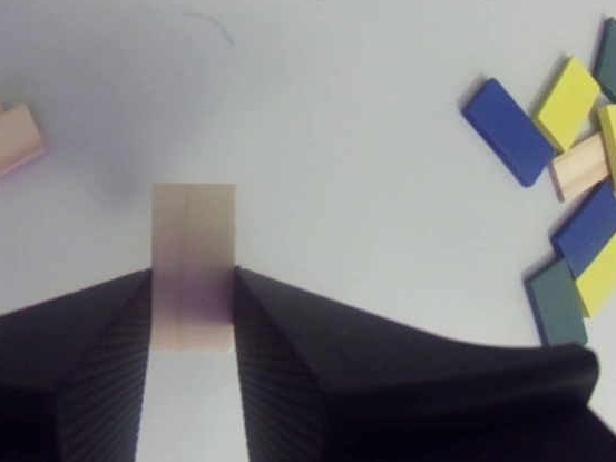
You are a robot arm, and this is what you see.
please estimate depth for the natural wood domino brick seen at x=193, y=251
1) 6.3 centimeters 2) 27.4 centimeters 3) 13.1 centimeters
3) 13.1 centimeters
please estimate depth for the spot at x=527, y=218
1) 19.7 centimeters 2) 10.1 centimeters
1) 19.7 centimeters
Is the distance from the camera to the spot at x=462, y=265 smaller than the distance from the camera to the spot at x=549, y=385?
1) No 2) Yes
1) No
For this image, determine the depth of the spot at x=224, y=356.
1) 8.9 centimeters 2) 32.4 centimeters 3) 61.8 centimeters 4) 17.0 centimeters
4) 17.0 centimeters
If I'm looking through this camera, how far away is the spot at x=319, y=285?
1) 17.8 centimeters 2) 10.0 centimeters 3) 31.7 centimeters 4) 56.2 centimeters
1) 17.8 centimeters
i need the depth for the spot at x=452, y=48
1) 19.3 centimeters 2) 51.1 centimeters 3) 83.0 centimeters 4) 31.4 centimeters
1) 19.3 centimeters
